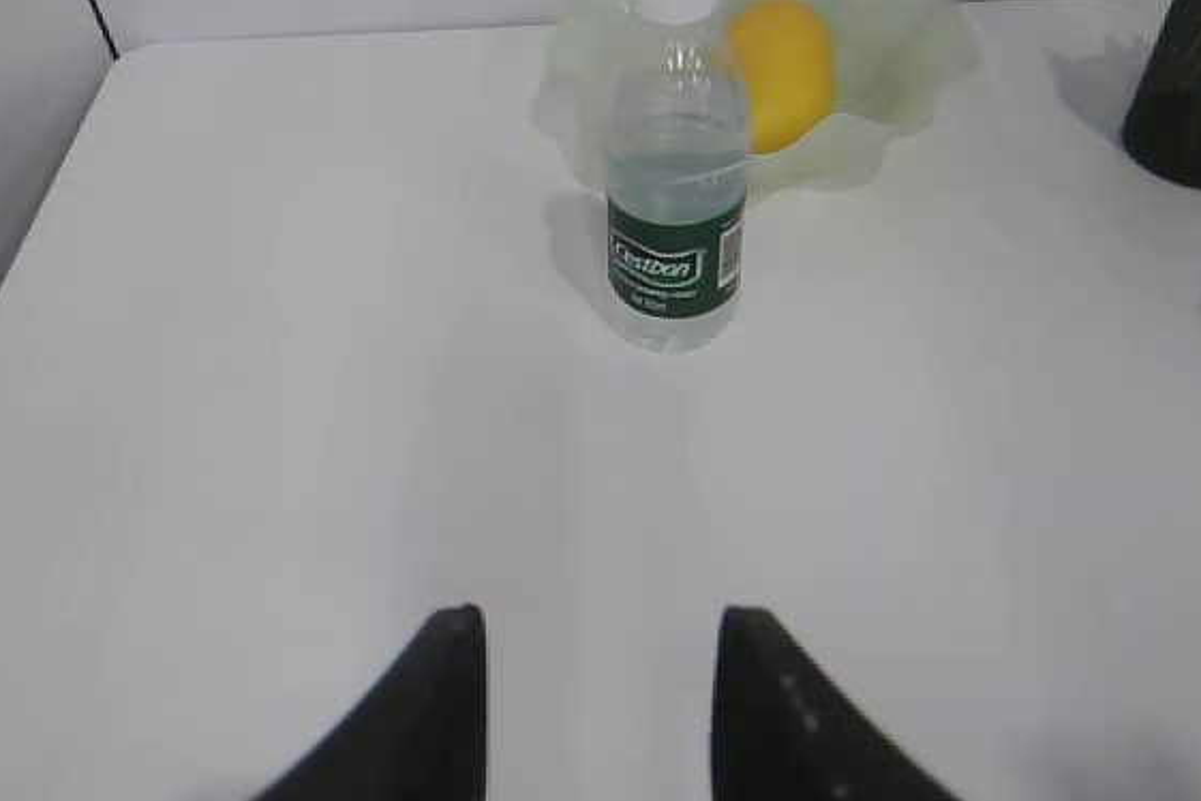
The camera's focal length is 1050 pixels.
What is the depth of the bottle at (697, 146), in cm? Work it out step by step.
Actual size ≈ 5.5 cm
Endpoints: (606, 146), (750, 146)
Size in the image = 750 − 606 = 144 px
Distance from the camera = focal length × actual size ÷ size in the image = 1050 × 5.5 ÷ 144 = 40.1 cm
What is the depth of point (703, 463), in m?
0.43
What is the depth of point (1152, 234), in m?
0.51
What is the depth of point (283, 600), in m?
0.40
